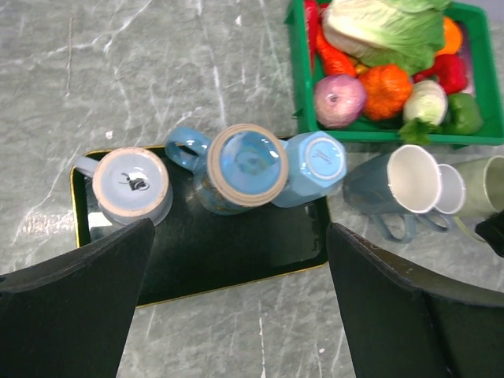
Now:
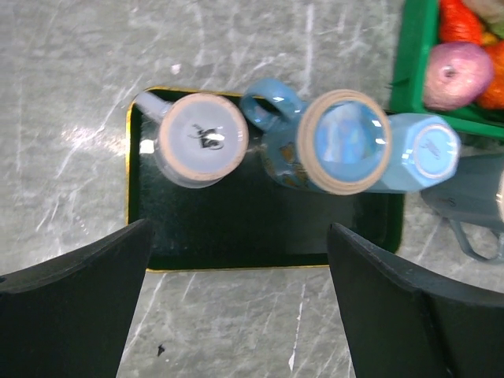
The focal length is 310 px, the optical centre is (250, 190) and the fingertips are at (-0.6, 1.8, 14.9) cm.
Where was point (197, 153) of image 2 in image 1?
[128, 196]
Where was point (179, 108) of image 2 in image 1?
[106, 162]
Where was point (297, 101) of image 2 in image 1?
[204, 140]
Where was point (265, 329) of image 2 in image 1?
[231, 350]
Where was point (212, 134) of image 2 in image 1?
[138, 178]
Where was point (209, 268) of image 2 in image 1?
[165, 299]
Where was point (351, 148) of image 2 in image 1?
[252, 167]
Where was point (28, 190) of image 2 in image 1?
out of view
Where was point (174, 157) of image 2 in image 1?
[107, 201]
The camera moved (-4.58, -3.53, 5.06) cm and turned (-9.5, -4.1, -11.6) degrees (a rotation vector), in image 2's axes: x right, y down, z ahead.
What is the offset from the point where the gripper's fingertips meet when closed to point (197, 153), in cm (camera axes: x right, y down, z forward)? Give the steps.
In image 1: (128, 196)
Lens distortion: small
Without the rotation = (128, 196) rotated by (9.5, 4.1, 11.6) degrees = (157, 123)
Shift in x = 157 − 197 = -40 px
Pixels from centre = 157 − 250 = -93 px
Depth = (focal length × move right − pixels from centre × move ahead) ÷ shift = (310 × (-4.58) − (-93) × 5.06) ÷ (-40) = (-1419.8 − (-470.58)) ÷ (-40) = -949.22 ÷ (-40) = 23.7 cm
Right of the camera = (x − centre x) × depth ÷ focal length = (197 − 250) × 23.7 ÷ 310 = -4.1 cm
Down from the camera = (y − centre y) × depth ÷ focal length = (153 − 190) × 23.7 ÷ 310 = -2.8 cm
Offset = (right, down, depth) − fingertips = (-4.1, -2.8, 23.7) − (-0.6, 1.8, 14.9) = (-3.5, -4.6, 8.8) cm
Is that point where the fingertips would close? no
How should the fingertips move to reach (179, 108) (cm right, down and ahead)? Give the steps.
In image 1: (106, 162)
Lens distortion: small
Without the rotation = (106, 162) rotated by (9.5, 4.1, 11.6) degrees = (141, 84)
Shift in x = 141 − 179 = -38 px
Pixels from centre = 141 − 250 = -109 px
Depth = (focal length × move right − pixels from centre × move ahead) ÷ shift = (310 × (-4.58) − (-109) × 5.06) ÷ (-38) = (-1419.8 − (-551.54)) ÷ (-38) = -868.26 ÷ (-38) = 22.8 cm
Right of the camera = (x − centre x) × depth ÷ focal length = (179 − 250) × 22.8 ÷ 310 = -5.2 cm
Down from the camera = (y − centre y) × depth ÷ focal length = (108 − 190) × 22.8 ÷ 310 = -6.0 cm
Offset = (right, down, depth) − fingertips = (-5.2, -6.0, 22.8) − (-0.6, 1.8, 14.9) = (-4.6, -7.8, 7.9) cm
Is that point where the fingertips would close? no
